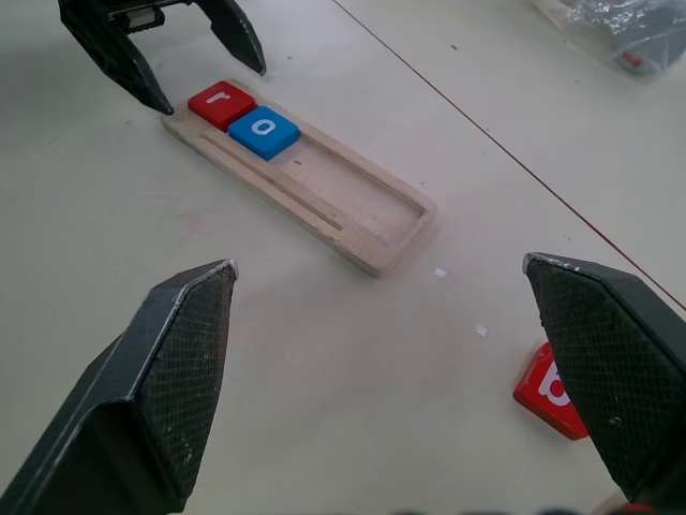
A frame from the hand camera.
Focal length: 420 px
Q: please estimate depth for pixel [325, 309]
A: That's 19.9 cm.
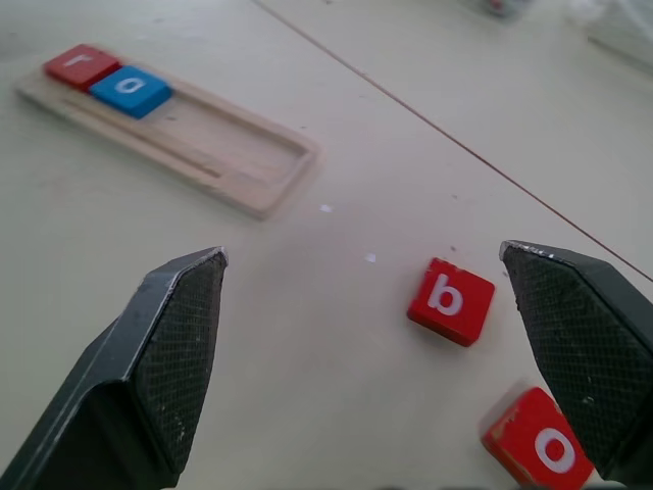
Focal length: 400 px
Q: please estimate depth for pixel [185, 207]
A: That's 19.6 cm.
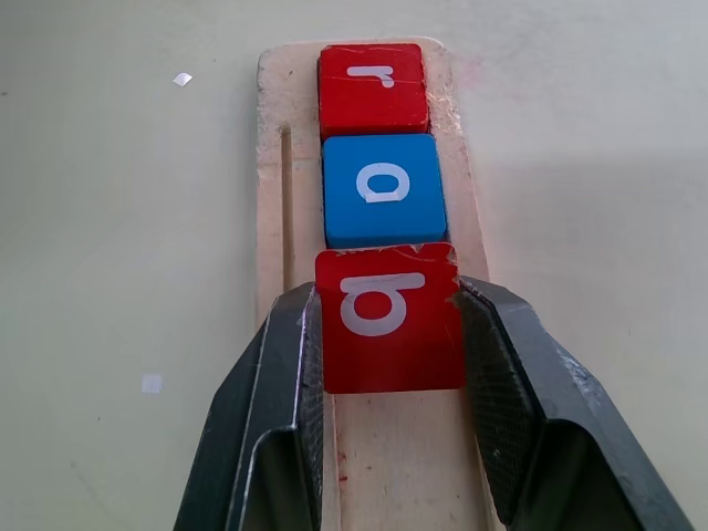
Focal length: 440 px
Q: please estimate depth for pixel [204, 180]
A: That's 13.0 cm.
